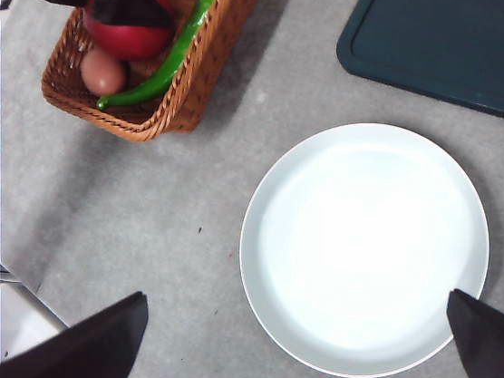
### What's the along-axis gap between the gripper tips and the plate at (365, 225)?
Measured along the approach axis, the fingertips are short of the plate by 18.1 cm.

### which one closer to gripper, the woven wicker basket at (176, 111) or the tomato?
Considering the woven wicker basket and the tomato, the one nearest the gripper tips turns out to be the woven wicker basket.

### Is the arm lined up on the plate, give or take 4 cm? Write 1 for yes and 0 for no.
0

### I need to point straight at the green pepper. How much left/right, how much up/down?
In the plane perpendicular to the gripper's axis, the tool must move to align with the green pepper by 13.2 cm to the left and 3.9 cm up.

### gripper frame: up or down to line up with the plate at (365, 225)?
In the end effector's frame, pointing straight at the plate at (365, 225) requires the gripper to move down.

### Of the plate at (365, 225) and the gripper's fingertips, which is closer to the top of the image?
The plate at (365, 225) is closer to the top edge than the gripper's fingertips.

